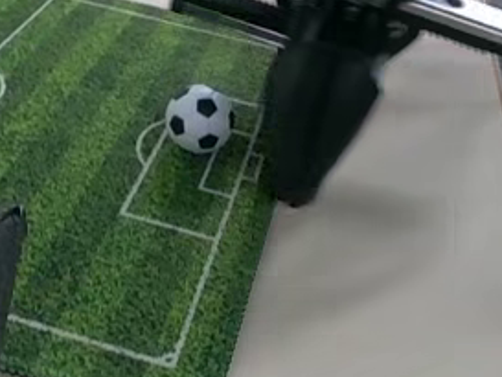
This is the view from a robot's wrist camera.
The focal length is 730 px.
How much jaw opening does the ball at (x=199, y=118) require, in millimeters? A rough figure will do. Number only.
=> 22
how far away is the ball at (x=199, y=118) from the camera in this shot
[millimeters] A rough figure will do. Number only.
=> 239
